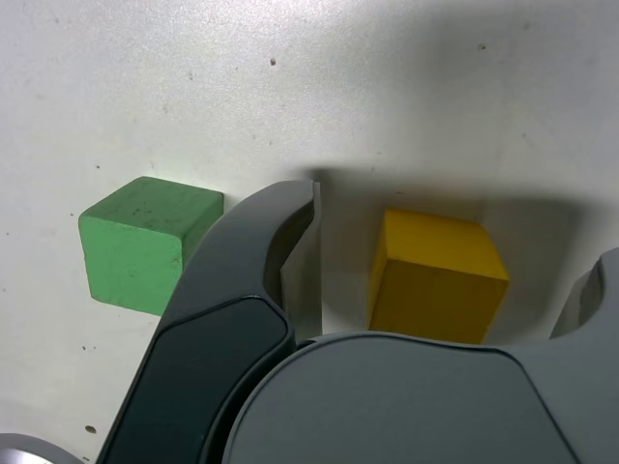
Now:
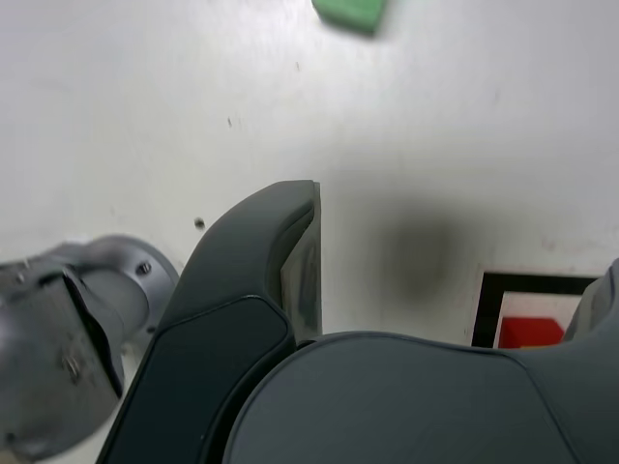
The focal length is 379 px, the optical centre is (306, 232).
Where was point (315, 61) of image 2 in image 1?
hidden
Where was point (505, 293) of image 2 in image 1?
out of view
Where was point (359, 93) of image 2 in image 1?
hidden
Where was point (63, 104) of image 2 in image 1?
out of view
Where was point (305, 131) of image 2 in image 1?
hidden
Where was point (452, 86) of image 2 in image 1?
hidden
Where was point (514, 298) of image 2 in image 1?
out of view
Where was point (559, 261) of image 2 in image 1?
out of view
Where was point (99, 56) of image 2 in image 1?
out of view
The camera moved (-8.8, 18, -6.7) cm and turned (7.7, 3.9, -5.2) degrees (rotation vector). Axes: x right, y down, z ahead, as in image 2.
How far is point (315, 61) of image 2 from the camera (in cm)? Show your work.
Match in image 1: hidden, so can't triangulate
Estimated depth ~ 25.7 cm
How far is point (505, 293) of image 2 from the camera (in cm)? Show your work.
Match in image 1: out of view, so can't triangulate
Estimated depth ~ 29.7 cm
